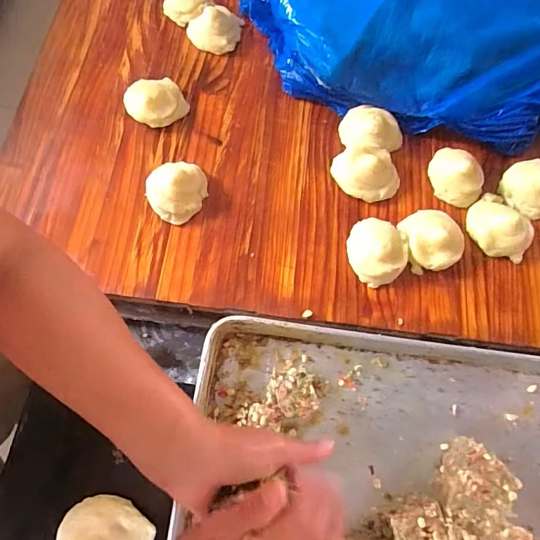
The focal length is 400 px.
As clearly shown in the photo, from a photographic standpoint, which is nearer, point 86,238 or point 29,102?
point 86,238

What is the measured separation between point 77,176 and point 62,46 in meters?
0.248

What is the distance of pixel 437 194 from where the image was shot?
55.0 centimetres

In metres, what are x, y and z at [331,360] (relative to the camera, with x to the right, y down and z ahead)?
(0.077, 0.112, 0.493)

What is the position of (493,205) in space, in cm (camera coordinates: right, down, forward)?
(30.2, -8.7, 53.5)

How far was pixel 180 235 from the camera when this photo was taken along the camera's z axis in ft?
1.698

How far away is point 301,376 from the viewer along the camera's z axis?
467 mm

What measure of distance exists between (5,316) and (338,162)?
434mm

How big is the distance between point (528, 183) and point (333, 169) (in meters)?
0.262

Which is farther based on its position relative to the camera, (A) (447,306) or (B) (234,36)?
(B) (234,36)

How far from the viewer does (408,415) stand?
484 millimetres

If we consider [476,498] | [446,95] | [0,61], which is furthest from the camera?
[0,61]

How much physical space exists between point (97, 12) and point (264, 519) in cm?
75.0

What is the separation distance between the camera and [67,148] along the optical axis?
55.4cm

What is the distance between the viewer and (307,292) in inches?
19.72

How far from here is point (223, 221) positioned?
1.724ft

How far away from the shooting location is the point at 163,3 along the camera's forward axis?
2.094 ft

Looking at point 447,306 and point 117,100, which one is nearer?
point 447,306

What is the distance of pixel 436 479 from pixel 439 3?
1.994 feet

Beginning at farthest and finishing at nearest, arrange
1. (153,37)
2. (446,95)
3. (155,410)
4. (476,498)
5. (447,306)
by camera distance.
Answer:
(153,37)
(446,95)
(447,306)
(476,498)
(155,410)

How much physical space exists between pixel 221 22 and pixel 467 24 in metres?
0.357

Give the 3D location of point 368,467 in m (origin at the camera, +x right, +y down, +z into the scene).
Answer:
(0.116, 0.233, 0.466)

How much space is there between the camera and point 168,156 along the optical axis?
56.1 cm
